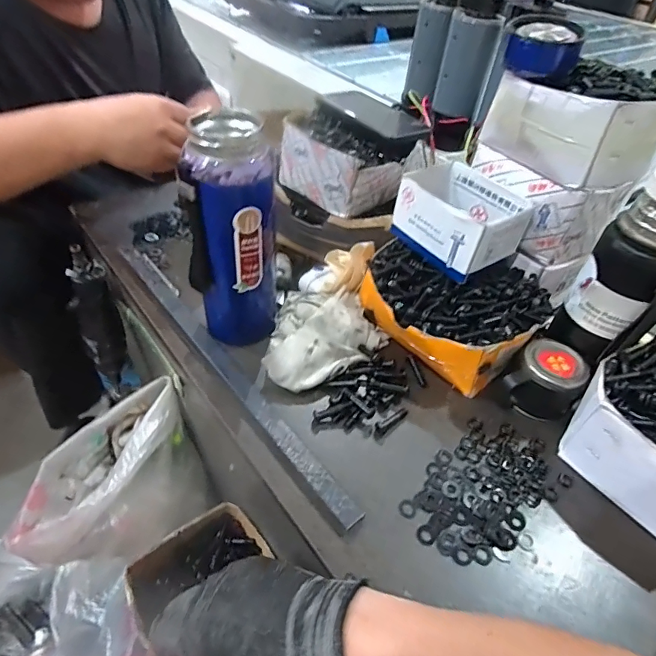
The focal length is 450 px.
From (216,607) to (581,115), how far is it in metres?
0.484

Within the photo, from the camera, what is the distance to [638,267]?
0.380 metres

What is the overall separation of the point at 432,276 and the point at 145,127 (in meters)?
0.404

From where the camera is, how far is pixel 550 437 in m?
0.430

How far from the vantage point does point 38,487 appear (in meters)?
0.588

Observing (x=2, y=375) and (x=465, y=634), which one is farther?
(x=2, y=375)

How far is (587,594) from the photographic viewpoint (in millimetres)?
333

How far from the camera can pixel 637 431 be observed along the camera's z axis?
1.126 ft

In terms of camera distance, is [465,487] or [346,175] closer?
[465,487]

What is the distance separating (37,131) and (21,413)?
1030 mm

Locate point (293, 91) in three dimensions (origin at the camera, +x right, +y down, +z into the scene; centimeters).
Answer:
(-7.4, -51.2, 96.8)

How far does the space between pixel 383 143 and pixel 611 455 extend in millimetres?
414

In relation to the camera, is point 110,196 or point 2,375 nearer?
point 110,196

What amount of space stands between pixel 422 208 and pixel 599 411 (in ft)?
0.811

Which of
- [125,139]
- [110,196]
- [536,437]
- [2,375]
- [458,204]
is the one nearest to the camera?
[536,437]

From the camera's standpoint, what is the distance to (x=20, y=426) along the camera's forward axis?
1292mm

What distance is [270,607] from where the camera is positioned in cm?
29.5

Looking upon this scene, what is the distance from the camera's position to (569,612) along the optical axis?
1.070 feet

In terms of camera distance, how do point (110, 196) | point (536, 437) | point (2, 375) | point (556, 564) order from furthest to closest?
1. point (2, 375)
2. point (110, 196)
3. point (536, 437)
4. point (556, 564)

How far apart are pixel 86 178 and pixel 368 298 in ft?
1.638

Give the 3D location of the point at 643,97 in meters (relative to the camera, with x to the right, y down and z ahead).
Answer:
(0.274, -0.200, 0.384)

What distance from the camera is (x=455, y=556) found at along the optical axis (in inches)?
13.75

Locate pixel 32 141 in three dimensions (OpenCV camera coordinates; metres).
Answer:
(-0.350, -0.221, 0.534)
